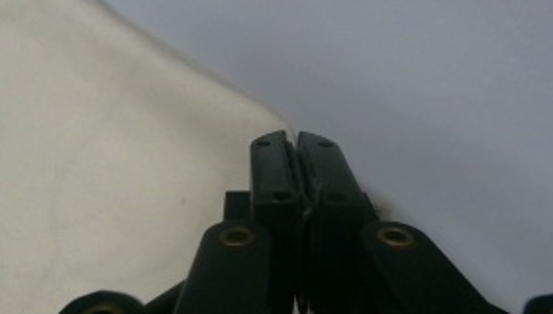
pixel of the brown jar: Not in view
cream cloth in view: Yes
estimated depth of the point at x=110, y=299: 6.0 cm
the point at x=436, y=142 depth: 15.2 cm
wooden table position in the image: Can't see any wooden table
